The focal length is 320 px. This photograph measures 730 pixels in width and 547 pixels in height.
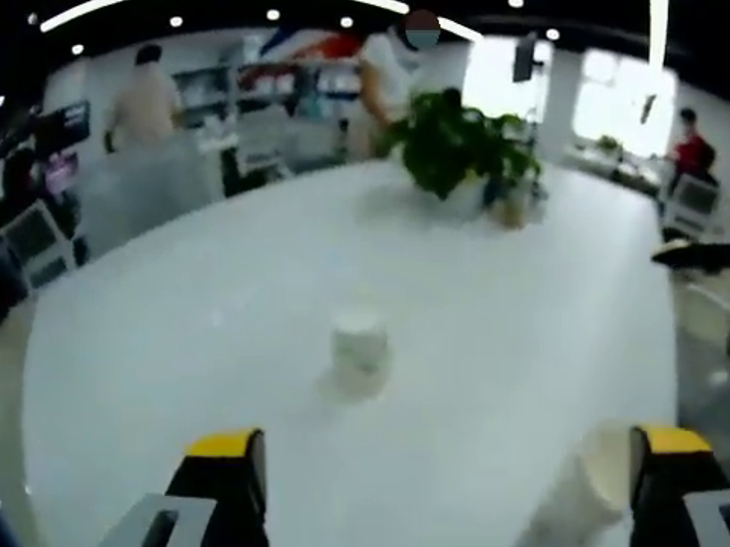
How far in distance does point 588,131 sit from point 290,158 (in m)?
4.153

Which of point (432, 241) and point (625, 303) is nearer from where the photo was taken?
point (625, 303)

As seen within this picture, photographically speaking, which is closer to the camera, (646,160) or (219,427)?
(219,427)

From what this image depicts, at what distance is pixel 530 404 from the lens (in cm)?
29.4

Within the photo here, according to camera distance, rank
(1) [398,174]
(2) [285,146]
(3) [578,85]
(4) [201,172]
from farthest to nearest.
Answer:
1. (3) [578,85]
2. (2) [285,146]
3. (1) [398,174]
4. (4) [201,172]

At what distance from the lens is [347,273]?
544mm

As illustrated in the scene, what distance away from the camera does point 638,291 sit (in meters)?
0.467

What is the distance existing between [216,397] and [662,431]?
391mm

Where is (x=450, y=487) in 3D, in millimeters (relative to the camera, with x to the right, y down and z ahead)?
(65, 186, 227)

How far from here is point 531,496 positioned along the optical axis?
204 millimetres

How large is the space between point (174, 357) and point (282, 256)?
288 mm

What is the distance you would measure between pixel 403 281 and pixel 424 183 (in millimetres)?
318

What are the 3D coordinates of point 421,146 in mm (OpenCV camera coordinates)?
(118, -292, 691)

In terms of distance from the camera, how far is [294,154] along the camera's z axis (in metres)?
2.699

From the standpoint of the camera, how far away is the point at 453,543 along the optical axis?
18.2 centimetres

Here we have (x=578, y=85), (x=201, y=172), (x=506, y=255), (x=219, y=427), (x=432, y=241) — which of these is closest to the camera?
(x=219, y=427)

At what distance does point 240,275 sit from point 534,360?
495 millimetres

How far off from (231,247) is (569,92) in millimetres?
5167

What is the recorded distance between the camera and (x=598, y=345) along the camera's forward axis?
1.172ft

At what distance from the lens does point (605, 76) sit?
121.13 inches

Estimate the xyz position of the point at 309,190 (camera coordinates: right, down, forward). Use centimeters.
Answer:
(-18.0, -25.8, 98.1)

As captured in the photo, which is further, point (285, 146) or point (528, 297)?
point (285, 146)

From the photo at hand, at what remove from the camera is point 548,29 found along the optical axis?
10.949ft
